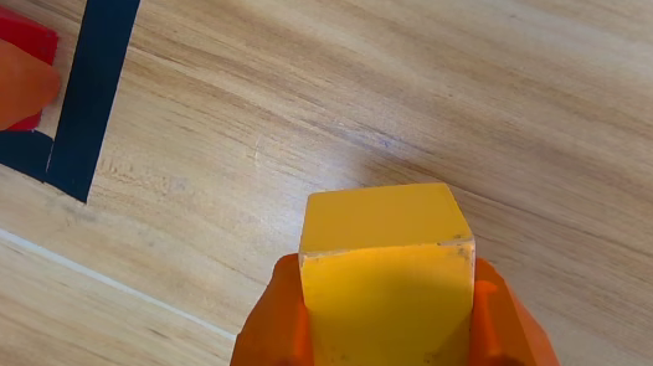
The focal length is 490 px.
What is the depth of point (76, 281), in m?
0.212
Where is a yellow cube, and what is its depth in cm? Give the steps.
Position in the image: (387, 251)
Endpoints: (303, 291), (473, 280)
Size in pixels = sqrt((473 - 303)^2 + (291 - 280)^2) = 170 px
Actual size ≈ 4.0 cm
Depth = focal length * actual size / size in pixels = 490 * 4.0 / 170 = 11.5 cm
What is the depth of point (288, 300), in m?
0.116
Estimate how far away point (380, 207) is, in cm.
12.7
